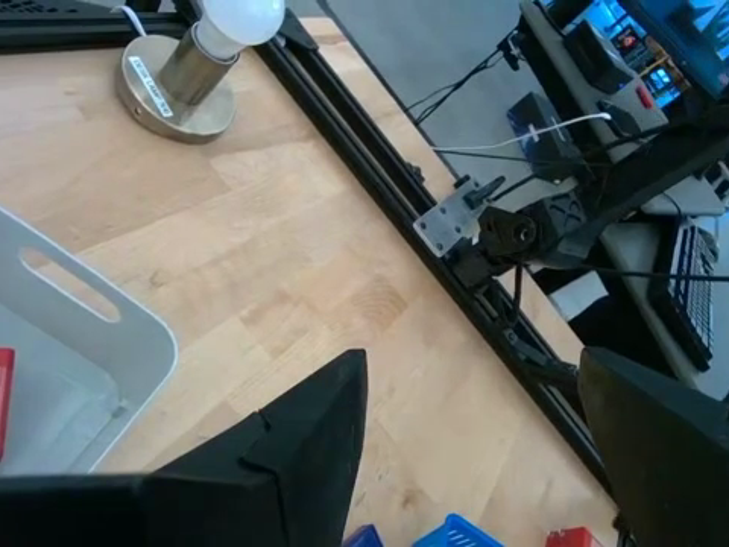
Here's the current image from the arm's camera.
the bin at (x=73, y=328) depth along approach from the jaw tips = 16.1 centimeters
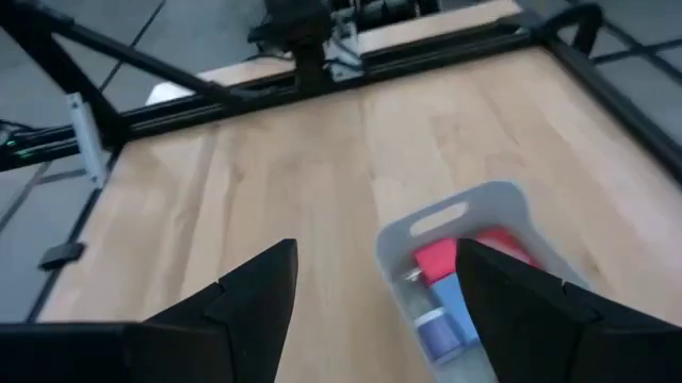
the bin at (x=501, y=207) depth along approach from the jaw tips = 18.9 centimeters
